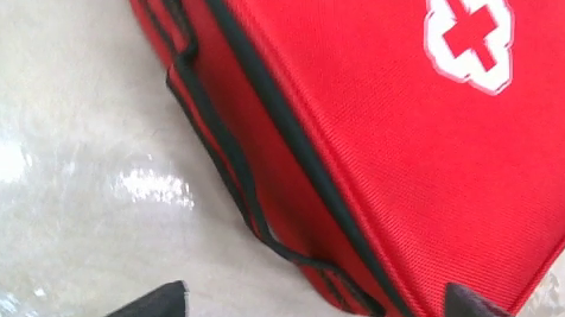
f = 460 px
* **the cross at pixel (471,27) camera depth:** 22.4 centimeters.
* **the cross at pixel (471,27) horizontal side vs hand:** Right.
